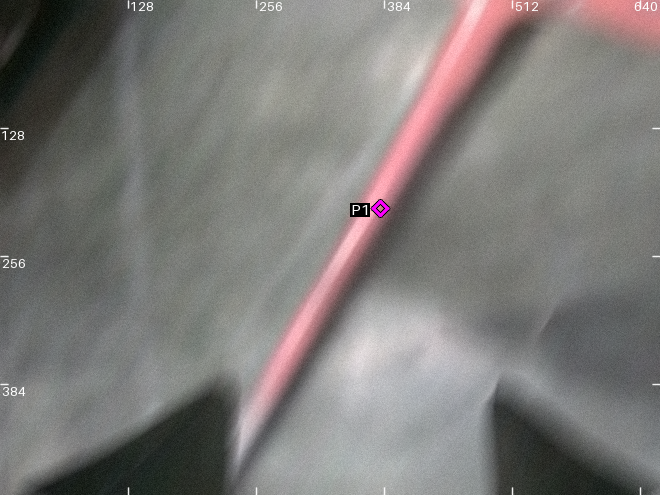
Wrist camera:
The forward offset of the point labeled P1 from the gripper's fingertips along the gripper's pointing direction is 35 mm.
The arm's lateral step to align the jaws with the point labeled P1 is 4 mm right.
